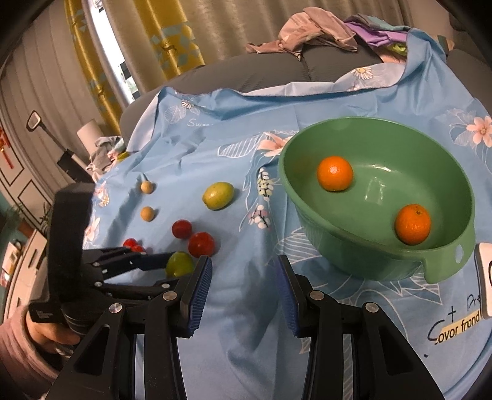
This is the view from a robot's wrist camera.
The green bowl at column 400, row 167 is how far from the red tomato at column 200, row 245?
27.8 cm

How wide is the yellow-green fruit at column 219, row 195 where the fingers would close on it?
4.4 cm

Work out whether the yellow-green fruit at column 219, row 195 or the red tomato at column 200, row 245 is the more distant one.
the yellow-green fruit

